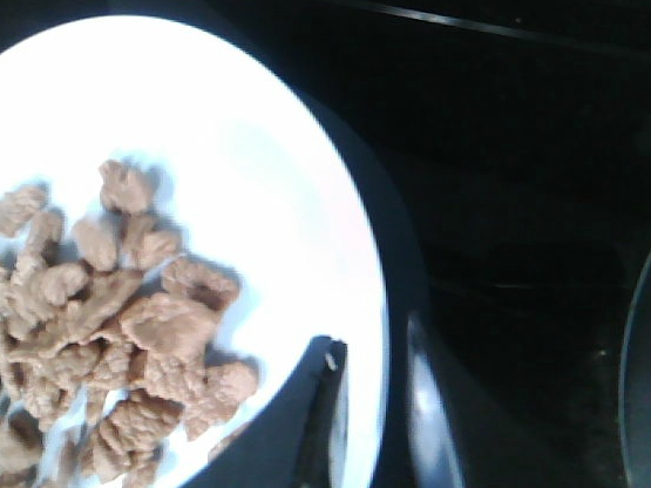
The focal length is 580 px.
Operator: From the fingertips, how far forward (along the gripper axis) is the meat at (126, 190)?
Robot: about 2.9 inches
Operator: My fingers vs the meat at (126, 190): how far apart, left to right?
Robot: 3.0 inches left
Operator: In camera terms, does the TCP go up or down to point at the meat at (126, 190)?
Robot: up
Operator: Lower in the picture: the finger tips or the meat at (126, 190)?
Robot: the finger tips
